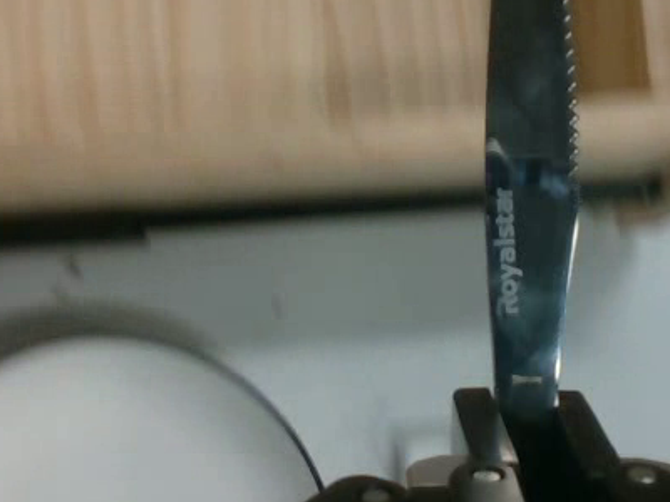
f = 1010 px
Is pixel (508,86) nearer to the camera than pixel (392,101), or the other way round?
pixel (508,86)

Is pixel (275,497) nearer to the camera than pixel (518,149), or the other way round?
pixel (518,149)

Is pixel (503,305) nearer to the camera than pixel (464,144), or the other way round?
pixel (503,305)

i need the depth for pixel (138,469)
around 40.5 centimeters

